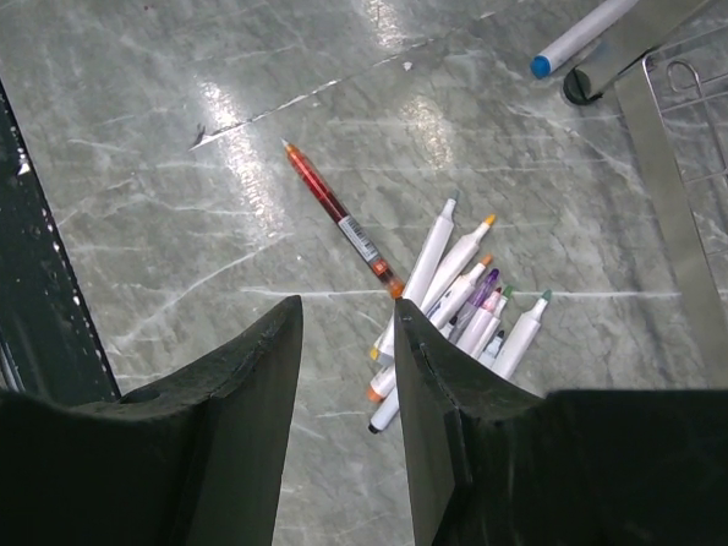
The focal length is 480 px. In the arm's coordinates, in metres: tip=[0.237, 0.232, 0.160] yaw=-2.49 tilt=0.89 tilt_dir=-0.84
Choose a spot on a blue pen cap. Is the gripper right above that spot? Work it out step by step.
Blue pen cap: at (540, 67)
Going straight down, the gripper lands at: (380, 283)
Offset right in the picture ≈ 0.094 m
Offset up in the picture ≈ 0.127 m
Picture right, in the arm's axes = (cos(yaw), sin(yaw)) = (cos(-2.49), sin(-2.49)) = (-0.795, -0.606)
Picture up, in the arm's axes = (-sin(yaw), cos(yaw)) = (0.606, -0.795)
Move = offset right × picture right + offset up × picture up = 0.094 × (-0.795, -0.606) + 0.127 × (0.606, -0.795) = (0.002, -0.158) m
Target = tip + move = (0.237, 0.232) + (0.002, -0.158) = (0.239, 0.074) m
Distance to move = √(0.002² + (-0.158)²) = 0.158 m
Lined up (within 0.02 m)? 0.158 ≥ 0.02, so no
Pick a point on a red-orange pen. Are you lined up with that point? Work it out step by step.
Red-orange pen: at (349, 227)
Going straight down, the gripper lands at: (380, 283)
Offset right in the picture ≈ -0.019 m
Offset up in the picture ≈ 0.035 m
Picture right, in the arm's axes = (cos(yaw), sin(yaw)) = (cos(-2.49), sin(-2.49)) = (-0.795, -0.606)
Picture up, in the arm's axes = (-sin(yaw), cos(yaw)) = (0.606, -0.795)
Move = offset right × picture right + offset up × picture up = -0.019 × (-0.795, -0.606) + 0.035 × (0.606, -0.795) = (0.036, -0.016) m
Target = tip + move = (0.237, 0.232) + (0.036, -0.016) = (0.273, 0.216) m
Distance to move = √(0.036² + (-0.016)²) = 0.039 m
Lined up (within 0.02 m)? 0.039 ≥ 0.02, so no
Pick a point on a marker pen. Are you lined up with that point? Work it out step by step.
Marker pen: at (526, 328)
Going straight down, the gripper lands at: (380, 283)
Offset right in the picture ≈ 0.085 m
Offset up in the picture ≈ -0.025 m
Picture right, in the arm's axes = (cos(yaw), sin(yaw)) = (cos(-2.49), sin(-2.49)) = (-0.795, -0.606)
Picture up, in the arm's axes = (-sin(yaw), cos(yaw)) = (0.606, -0.795)
Move = offset right × picture right + offset up × picture up = 0.085 × (-0.795, -0.606) + (-0.025) × (0.606, -0.795) = (-0.083, -0.032) m
Target = tip + move = (0.237, 0.232) + (-0.083, -0.032) = (0.154, 0.200) m
Distance to move = √((-0.083)² + (-0.032)²) = 0.089 m
Lined up (within 0.02 m)? 0.089 ≥ 0.02, so no
